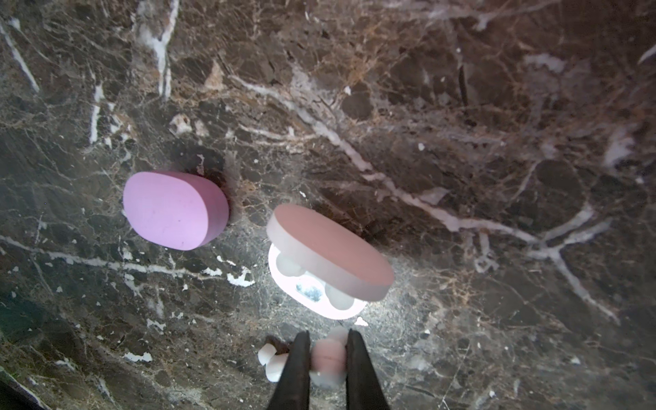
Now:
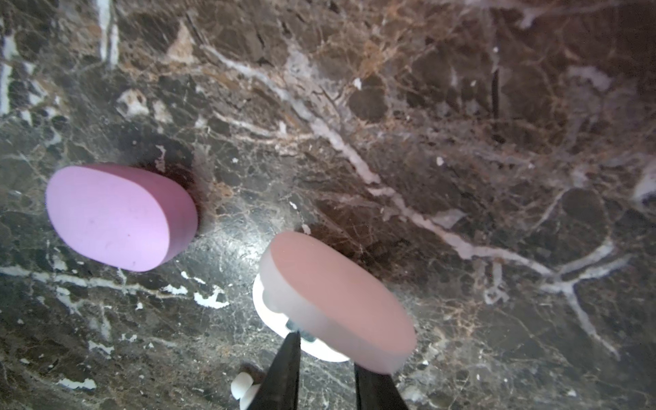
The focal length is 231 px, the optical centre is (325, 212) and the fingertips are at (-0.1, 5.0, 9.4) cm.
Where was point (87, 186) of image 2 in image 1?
[150, 185]
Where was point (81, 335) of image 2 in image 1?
[141, 314]
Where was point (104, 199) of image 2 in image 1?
[162, 194]
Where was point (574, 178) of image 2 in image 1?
[544, 151]
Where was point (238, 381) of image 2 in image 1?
[264, 349]
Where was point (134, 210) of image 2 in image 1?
[182, 200]
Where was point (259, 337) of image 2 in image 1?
[280, 311]
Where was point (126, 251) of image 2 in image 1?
[177, 233]
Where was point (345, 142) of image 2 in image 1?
[341, 138]
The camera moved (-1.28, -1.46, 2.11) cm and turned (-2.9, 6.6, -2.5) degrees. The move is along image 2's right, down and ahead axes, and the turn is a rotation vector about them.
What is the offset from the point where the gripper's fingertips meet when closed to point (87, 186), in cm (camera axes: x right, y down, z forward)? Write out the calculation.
Same point in image 1: (150, 185)
Lens distortion: small
Without the rotation = (150, 185) rotated by (2.9, -6.6, 2.5) degrees = (104, 160)
Parallax in y = 160 − 186 = -26 px
Pixels from centre = 160 − 212 = -52 px
Depth = (focal length × move down − pixels from centre × move ahead) ÷ parallax = (231 × (-1.46) − (-52) × 2.11) ÷ (-26) = (-337.26 − (-109.72)) ÷ (-26) = -227.54 ÷ (-26) = 8.8 cm
Right of the camera = (x − centre x) × depth ÷ focal length = (87 − 325) × 8.8 ÷ 231 = -9.1 cm
Down from the camera = (y − centre y) × depth ÷ focal length = (186 − 212) × 8.8 ÷ 231 = -1.0 cm
From the fingertips = (right, down, depth) − fingertips = (-9.1, -1.0, 8.8) − (-0.1, 5.0, 9.4) = (-9.0, -6.0, -0.6) cm
Would closing now pinch that exact spot? no
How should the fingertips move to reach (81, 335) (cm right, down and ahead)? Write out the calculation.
Same point in image 1: (141, 314)
Lens distortion: small
Without the rotation = (141, 314) rotated by (2.9, -6.6, 2.5) degrees = (93, 301)
Parallax in y = 301 − 335 = -34 px
Pixels from centre = 301 − 212 = 89 px
Depth = (focal length × move down − pixels from centre × move ahead) ÷ parallax = (231 × (-1.46) − 89 × 2.11) ÷ (-34) = (-337.26 − 187.79) ÷ (-34) = -525.05 ÷ (-34) = 15.4 cm
Right of the camera ≈ -16.4 cm
Down from the camera ≈ 7.7 cm
From the fingertips = (right, down, depth) − fingertips = (-16.4, 7.7, 15.4) − (-0.1, 5.0, 9.4) = (-16.3, 2.7, 6.0) cm
Would closing now pinch that exact spot? no
